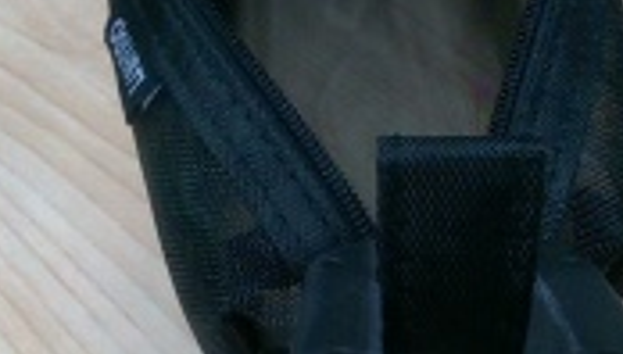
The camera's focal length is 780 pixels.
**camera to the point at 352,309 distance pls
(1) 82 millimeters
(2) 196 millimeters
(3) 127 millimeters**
1

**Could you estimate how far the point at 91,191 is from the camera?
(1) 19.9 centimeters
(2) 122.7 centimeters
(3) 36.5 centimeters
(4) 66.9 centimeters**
1

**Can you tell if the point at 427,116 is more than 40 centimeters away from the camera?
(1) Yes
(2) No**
2

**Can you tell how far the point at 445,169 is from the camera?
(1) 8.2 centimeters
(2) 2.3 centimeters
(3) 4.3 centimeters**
1

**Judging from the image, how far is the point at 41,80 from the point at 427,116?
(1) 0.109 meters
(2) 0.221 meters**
1

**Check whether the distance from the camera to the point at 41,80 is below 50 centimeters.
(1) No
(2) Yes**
2

